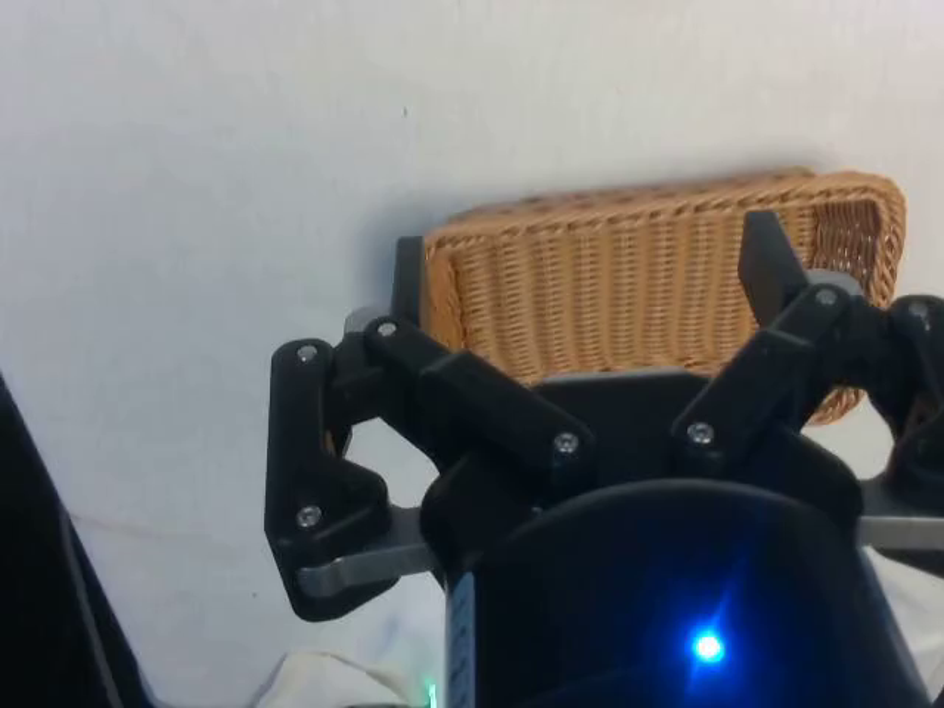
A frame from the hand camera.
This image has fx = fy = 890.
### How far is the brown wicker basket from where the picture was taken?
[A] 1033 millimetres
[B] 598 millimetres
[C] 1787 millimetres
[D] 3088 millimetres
B

